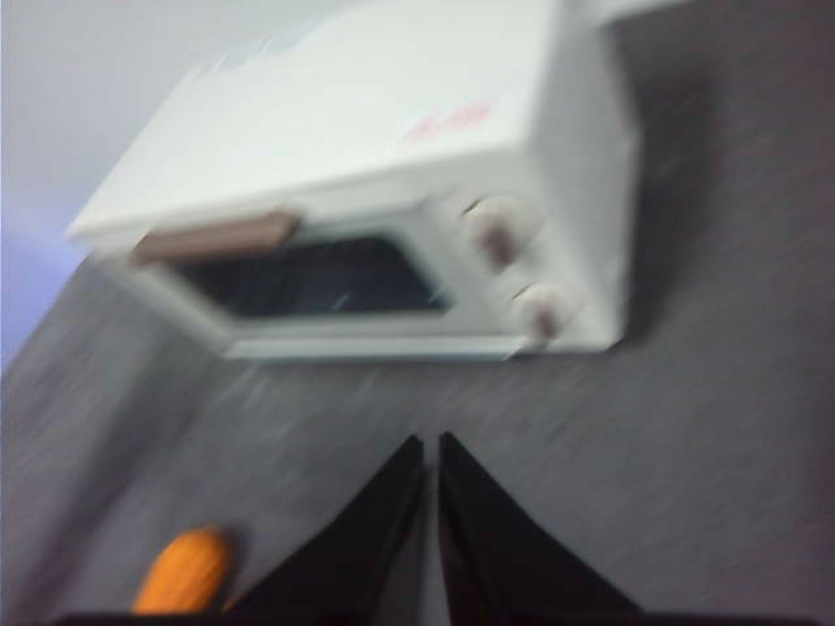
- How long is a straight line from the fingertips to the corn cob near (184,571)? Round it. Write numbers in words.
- Thirty-seven centimetres
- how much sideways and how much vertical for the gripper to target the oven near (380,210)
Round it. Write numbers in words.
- Three centimetres to the left, then one centimetre up
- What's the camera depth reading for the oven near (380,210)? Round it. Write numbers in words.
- Thirty-two centimetres
